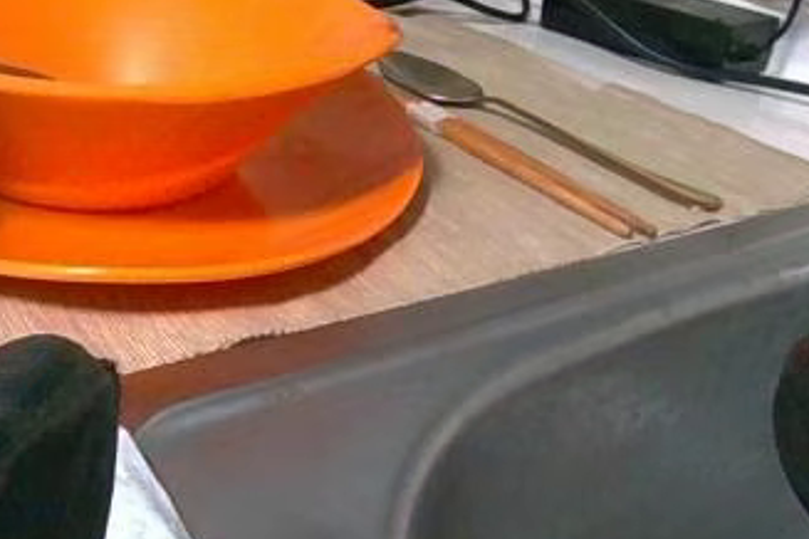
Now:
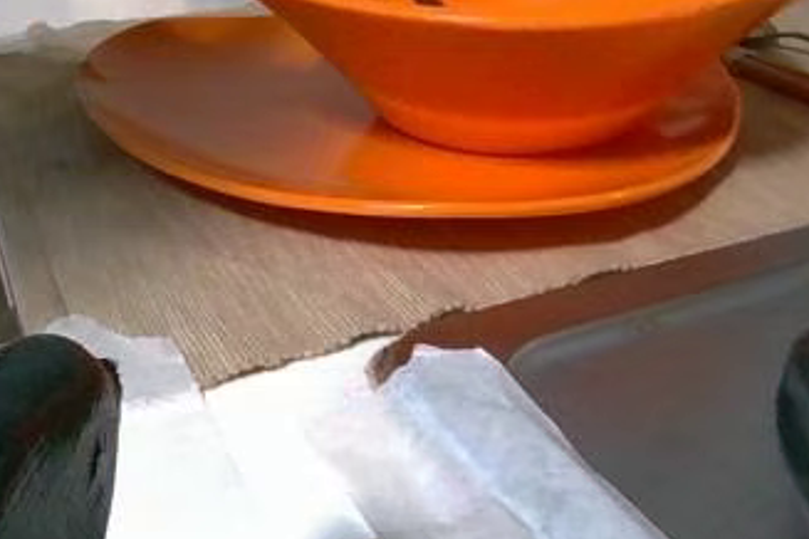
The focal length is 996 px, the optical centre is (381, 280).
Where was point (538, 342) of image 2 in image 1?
[174, 409]
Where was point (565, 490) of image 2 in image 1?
out of view
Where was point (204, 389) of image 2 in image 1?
out of view
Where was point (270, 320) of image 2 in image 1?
out of view
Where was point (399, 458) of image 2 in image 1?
out of view
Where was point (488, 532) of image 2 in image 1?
out of view
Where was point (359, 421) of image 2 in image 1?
out of view
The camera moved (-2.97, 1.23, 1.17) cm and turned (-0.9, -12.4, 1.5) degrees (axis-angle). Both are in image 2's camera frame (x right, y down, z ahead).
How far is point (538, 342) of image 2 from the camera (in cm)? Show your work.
Same point in image 1: (174, 409)
Lens distortion: small
With the camera's turn undone = (174, 409) rotated by (0.9, 12.4, -1.5) degrees = (396, 393)
Parallax in x = 396 - 538 = -142 px
Pixels from centre = 396 - 381 = 15 px
Depth = (focal length * move right - pixels from centre * move ahead) / parallax = (996 * (-2.97) - 15 * 1.17) / (-142) = (-2958.12 - 17.55) / (-142) = -2975.67 / (-142) = 21.0 cm
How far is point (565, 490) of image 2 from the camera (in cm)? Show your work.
Same point in image 1: out of view, so can't triangulate
Depth: about 16.2 cm
